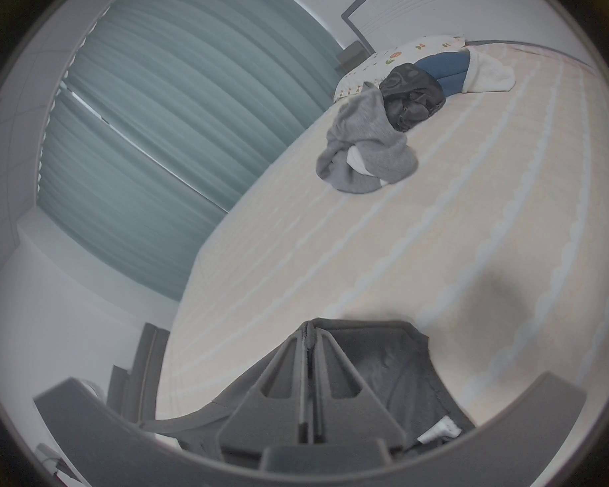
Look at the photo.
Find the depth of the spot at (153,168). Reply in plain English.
Looks like 109.6 centimetres.
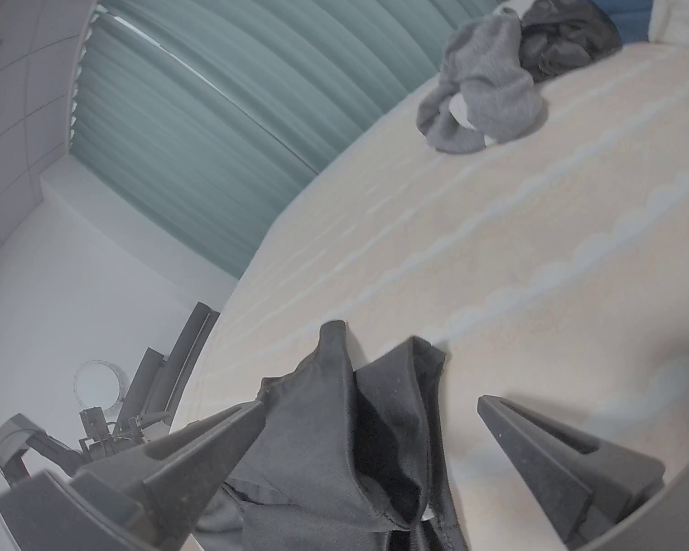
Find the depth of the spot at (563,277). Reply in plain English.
Looks like 9.3 centimetres.
